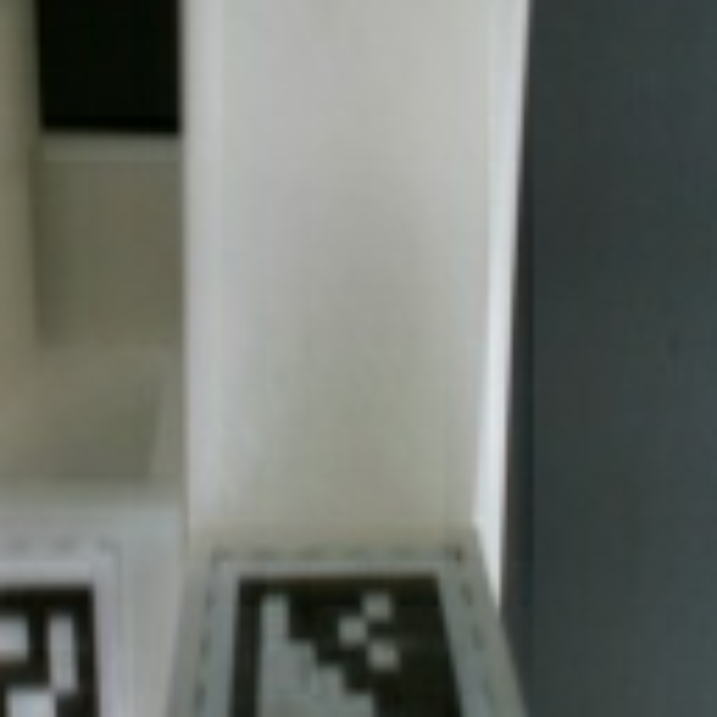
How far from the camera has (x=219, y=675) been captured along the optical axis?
71 mm

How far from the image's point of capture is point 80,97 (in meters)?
0.177

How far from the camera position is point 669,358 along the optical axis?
0.203 m

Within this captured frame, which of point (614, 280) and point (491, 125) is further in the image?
point (614, 280)

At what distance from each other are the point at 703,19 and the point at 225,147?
5.45 inches

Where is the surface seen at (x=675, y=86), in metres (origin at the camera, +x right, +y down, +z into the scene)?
(0.065, -0.032, 0.192)

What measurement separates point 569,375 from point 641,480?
2.3cm

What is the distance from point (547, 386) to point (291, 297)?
126 millimetres

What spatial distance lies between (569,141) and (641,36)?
18 millimetres

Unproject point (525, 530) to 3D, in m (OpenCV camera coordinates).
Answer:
(0.039, 0.023, 0.208)

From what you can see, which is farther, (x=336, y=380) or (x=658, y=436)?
(x=658, y=436)

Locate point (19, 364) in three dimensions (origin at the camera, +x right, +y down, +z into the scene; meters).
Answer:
(-0.066, 0.001, 0.167)

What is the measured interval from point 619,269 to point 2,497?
145 millimetres

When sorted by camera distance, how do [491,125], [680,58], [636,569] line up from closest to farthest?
[491,125], [680,58], [636,569]

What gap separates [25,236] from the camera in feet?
0.552

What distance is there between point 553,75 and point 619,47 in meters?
0.014

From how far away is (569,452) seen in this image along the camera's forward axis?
20.5 centimetres

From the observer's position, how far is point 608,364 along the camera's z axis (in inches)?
7.95

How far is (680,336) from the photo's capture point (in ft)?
0.665

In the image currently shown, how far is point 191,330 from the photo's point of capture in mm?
85

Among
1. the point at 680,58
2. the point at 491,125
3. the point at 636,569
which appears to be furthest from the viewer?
the point at 636,569

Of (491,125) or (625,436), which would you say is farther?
(625,436)

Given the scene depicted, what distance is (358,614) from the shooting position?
3.02 inches
